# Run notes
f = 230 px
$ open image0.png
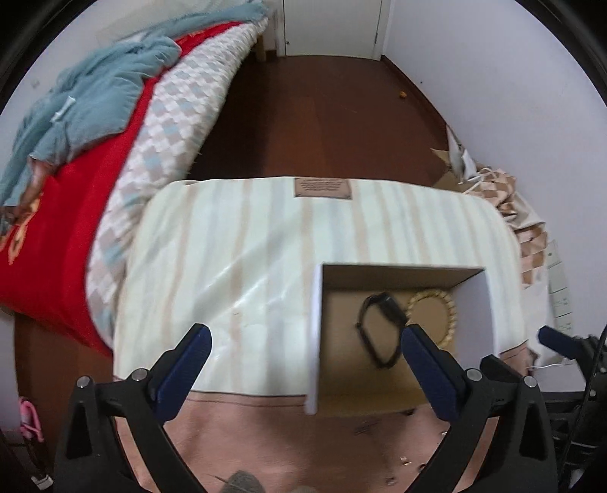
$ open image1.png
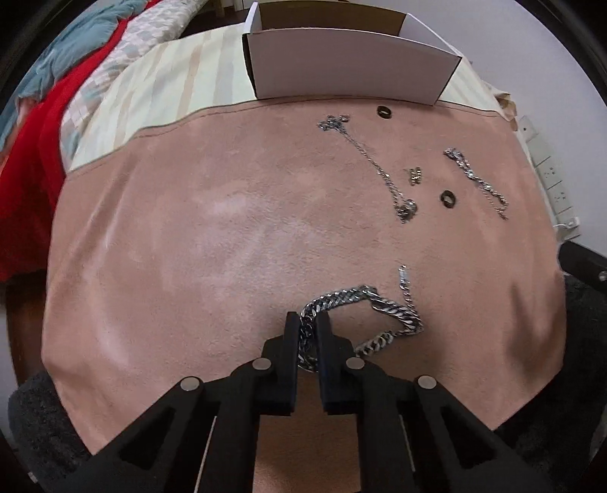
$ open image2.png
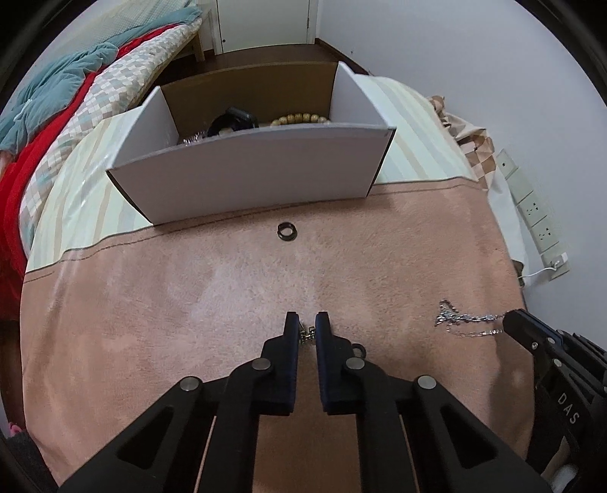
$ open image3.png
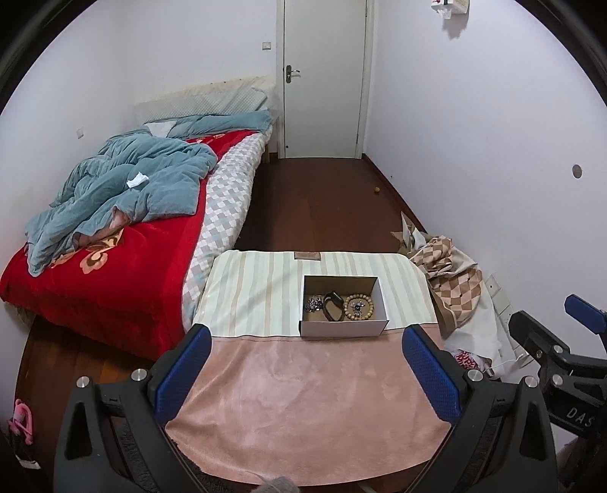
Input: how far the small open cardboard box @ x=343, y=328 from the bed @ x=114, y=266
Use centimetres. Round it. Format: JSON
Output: {"answer_cm": 66}
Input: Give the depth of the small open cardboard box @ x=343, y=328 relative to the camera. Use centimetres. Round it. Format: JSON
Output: {"answer_cm": 45}
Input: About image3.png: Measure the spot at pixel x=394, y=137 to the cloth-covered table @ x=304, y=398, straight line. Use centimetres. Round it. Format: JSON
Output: {"answer_cm": 191}
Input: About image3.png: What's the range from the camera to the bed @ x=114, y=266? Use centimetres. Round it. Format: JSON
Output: {"answer_cm": 52}
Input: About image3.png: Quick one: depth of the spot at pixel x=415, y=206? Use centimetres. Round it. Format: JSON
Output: {"answer_cm": 147}
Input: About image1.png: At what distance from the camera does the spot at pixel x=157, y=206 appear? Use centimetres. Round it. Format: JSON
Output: {"answer_cm": 14}
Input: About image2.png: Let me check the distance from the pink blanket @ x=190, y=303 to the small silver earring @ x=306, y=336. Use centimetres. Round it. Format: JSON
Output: {"answer_cm": 8}
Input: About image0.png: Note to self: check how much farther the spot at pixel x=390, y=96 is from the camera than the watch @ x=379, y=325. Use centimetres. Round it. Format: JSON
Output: {"answer_cm": 94}
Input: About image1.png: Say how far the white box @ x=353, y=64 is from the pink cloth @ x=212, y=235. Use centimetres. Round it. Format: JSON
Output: {"answer_cm": 17}
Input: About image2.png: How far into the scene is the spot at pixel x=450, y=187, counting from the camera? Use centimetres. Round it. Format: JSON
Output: {"answer_cm": 19}
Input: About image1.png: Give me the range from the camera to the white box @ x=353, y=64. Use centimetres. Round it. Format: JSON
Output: {"answer_cm": 14}
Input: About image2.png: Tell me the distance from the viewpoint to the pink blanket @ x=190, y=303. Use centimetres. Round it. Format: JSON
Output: {"answer_cm": 14}
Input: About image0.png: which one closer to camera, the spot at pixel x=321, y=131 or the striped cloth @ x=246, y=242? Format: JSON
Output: {"answer": "striped cloth @ x=246, y=242"}
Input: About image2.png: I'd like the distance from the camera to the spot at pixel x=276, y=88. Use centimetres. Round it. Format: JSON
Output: {"answer_cm": 18}
